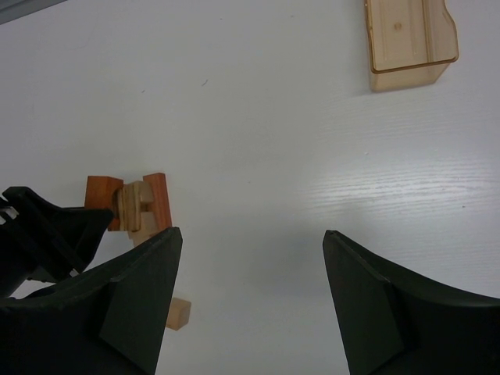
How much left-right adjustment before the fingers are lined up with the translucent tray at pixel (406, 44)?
Right by 18.6 cm.
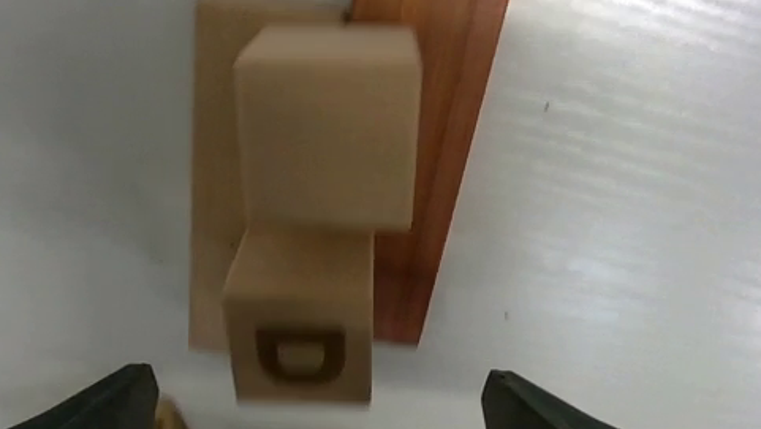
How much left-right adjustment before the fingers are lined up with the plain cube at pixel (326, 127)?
Right by 0.3 cm.
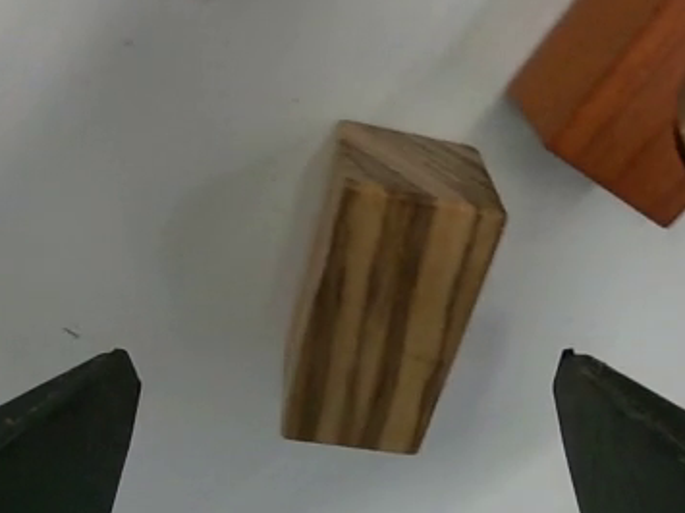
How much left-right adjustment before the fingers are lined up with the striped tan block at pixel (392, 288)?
Right by 1.0 cm.
